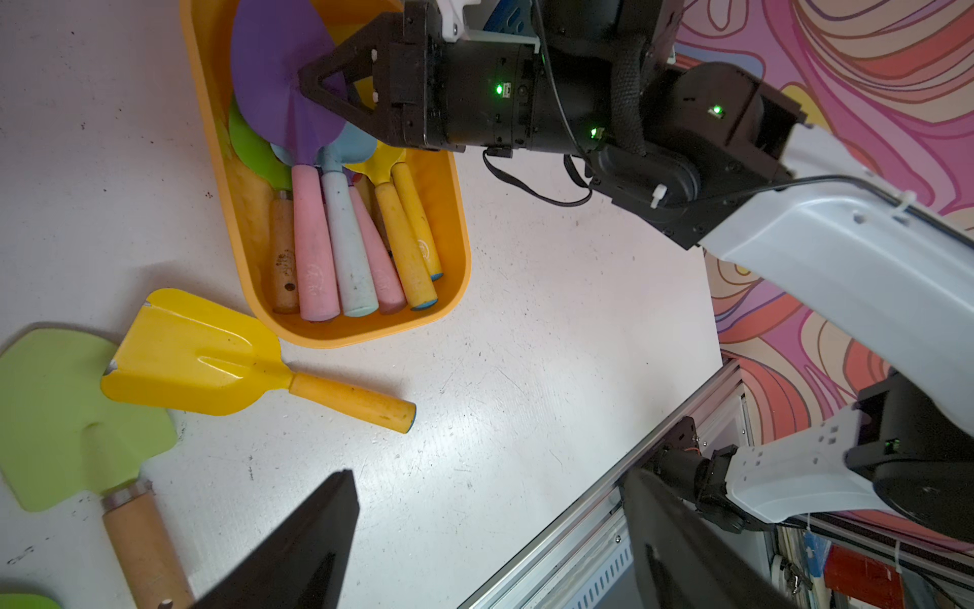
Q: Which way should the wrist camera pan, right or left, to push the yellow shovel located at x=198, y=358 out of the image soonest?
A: Right
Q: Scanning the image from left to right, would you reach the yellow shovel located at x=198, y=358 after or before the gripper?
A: Before
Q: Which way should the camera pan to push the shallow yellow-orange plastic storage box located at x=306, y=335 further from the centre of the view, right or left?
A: Right
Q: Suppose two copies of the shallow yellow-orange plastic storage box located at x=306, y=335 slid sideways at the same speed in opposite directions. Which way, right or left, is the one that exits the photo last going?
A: Right
